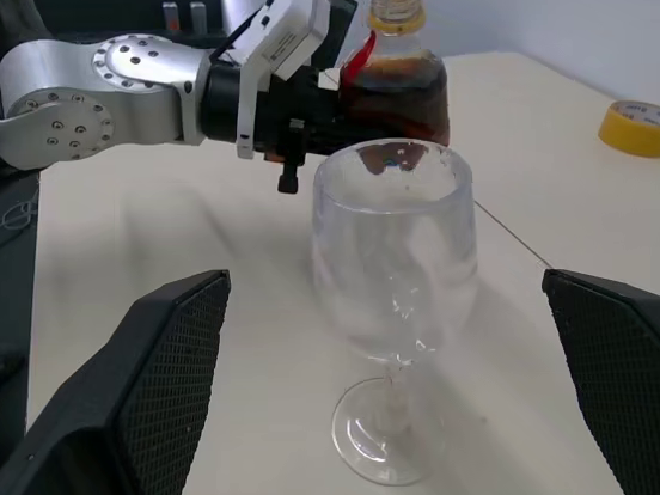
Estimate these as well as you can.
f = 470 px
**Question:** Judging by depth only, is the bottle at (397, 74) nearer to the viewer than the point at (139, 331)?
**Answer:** no

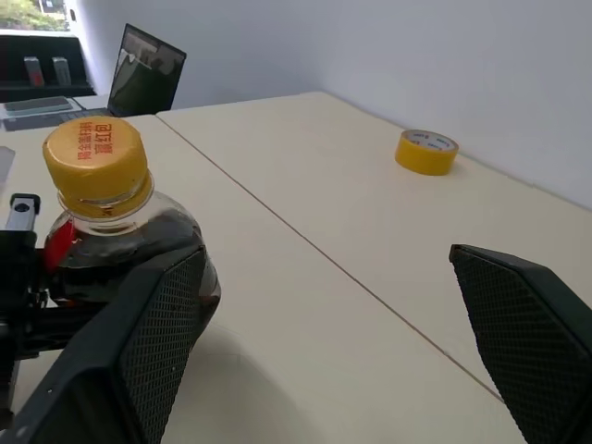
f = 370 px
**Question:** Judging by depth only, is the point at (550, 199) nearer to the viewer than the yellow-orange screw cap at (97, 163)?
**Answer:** no

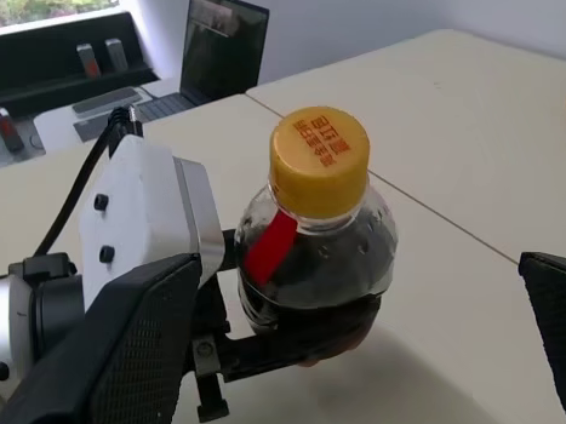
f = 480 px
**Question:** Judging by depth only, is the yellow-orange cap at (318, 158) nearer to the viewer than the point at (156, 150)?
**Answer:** yes

